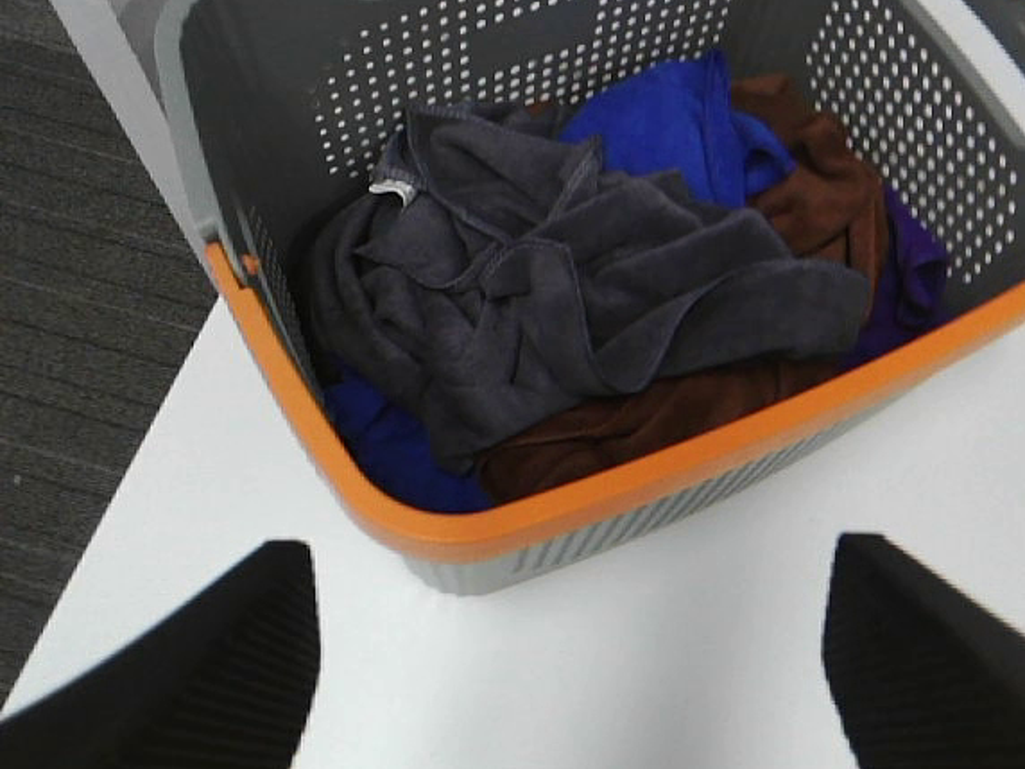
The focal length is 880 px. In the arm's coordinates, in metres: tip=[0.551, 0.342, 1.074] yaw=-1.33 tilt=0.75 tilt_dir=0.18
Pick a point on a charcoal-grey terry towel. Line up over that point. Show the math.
Charcoal-grey terry towel: pixel (540, 282)
Spot straight below the gripper: (511, 694)
Gap right in the picture ≈ 0.004 m
Gap up in the picture ≈ 0.171 m
Picture right, in the arm's axes = (cos(yaw), sin(yaw)) = (cos(-1.33), sin(-1.33)) = (0.238, -0.971)
Picture up, in the arm's axes = (-sin(yaw), cos(yaw)) = (0.971, 0.238)
Move = gap right · picture right + gap up · picture up = 0.004 · (0.238, -0.971) + 0.171 · (0.971, 0.238) = (0.167, 0.037) m
Goal = tip + move = (0.551, 0.342) + (0.167, 0.037) = (0.718, 0.379) m
Length of the move = √(0.167² + 0.037²) = 0.171 m
Lined up to begin with (within 0.02 m)? 0.171 ≥ 0.02, so no
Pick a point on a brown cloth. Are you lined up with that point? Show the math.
Brown cloth: pixel (826, 210)
Spot straight below the gripper: (511, 694)
Gap right in the picture ≈ 0.159 m
Gap up in the picture ≈ 0.246 m
Picture right, in the arm's axes = (cos(yaw), sin(yaw)) = (cos(-1.33), sin(-1.33)) = (0.238, -0.971)
Picture up, in the arm's axes = (-sin(yaw), cos(yaw)) = (0.971, 0.238)
Move = gap right · picture right + gap up · picture up = 0.159 · (0.238, -0.971) + 0.246 · (0.971, 0.238) = (0.277, -0.096) m
Goal = tip + move = (0.551, 0.342) + (0.277, -0.096) = (0.828, 0.246) m
Length of the move = √(0.277² + (-0.096)²) = 0.293 m
Lined up (within 0.02 m)? 0.293 ≥ 0.02, so no
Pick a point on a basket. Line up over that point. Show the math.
Basket: pixel (289, 74)
Spot straight below the gripper: (511, 694)
Gap right in the picture ≈ -0.117 m
Gap up in the picture ≈ 0.269 m
Picture right, in the arm's axes = (cos(yaw), sin(yaw)) = (cos(-1.33), sin(-1.33)) = (0.238, -0.971)
Picture up, in the arm's axes = (-sin(yaw), cos(yaw)) = (0.971, 0.238)
Move = gap right · picture right + gap up · picture up = -0.117 · (0.238, -0.971) + 0.269 · (0.971, 0.238) = (0.233, 0.178) m
Goal = tip + move = (0.551, 0.342) + (0.233, 0.178) = (0.784, 0.520) m
Length of the move = √(0.233² + 0.178²) = 0.293 m
Lined up to begin with (within 0.02 m)? 0.293 ≥ 0.02, so no
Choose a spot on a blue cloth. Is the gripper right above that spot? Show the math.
Blue cloth: pixel (671, 119)
Spot straight below the gripper: (511, 694)
Gap right in the picture ≈ 0.076 m
Gap up in the picture ≈ 0.303 m
Picture right, in the arm's axes = (cos(yaw), sin(yaw)) = (cos(-1.33), sin(-1.33)) = (0.238, -0.971)
Picture up, in the arm's axes = (-sin(yaw), cos(yaw)) = (0.971, 0.238)
Move = gap right · picture right + gap up · picture up = 0.076 · (0.238, -0.971) + 0.303 · (0.971, 0.238) = (0.312, -0.002) m
Goal = tip + move = (0.551, 0.342) + (0.312, -0.002) = (0.863, 0.340) m
Length of the move = √(0.312² + (-0.002)²) = 0.312 m
Lined up (within 0.02 m)? 0.312 ≥ 0.02, so no
